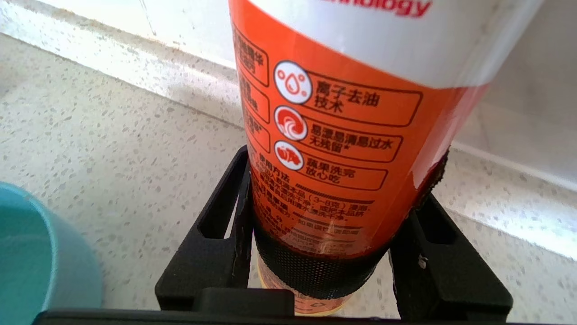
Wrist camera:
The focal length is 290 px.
How far is the spot at pixel (99, 89) from where the picture was taken? Reply in plain English. 0.249 metres from the camera.
Checking: how far is the orange dish-soap bottle seen at (343, 112) from my camera right now? Reply in plain English. Approximately 0.045 metres.
Please report the distance between the lens and the teal bowl seen at (36, 253). Reply in plain English. It's 0.170 metres away.
Estimate how far from the lens the spot at pixel (187, 175) is. Reply in plain English. 0.207 metres or so.
The spot at pixel (206, 129) vs the spot at pixel (551, 146): is the first one nearer the camera? nope
Depth reading at the spot at pixel (20, 268)? Reply in plain English. Somewhere near 0.165 metres.
Depth of the spot at pixel (90, 132) from the viewer? Reply in plain English. Roughly 0.224 metres.
Estimate how far the orange dish-soap bottle seen at (343, 112) lies from the teal bowl seen at (36, 253) in the physical scene. Reply in plain English. ~0.207 metres
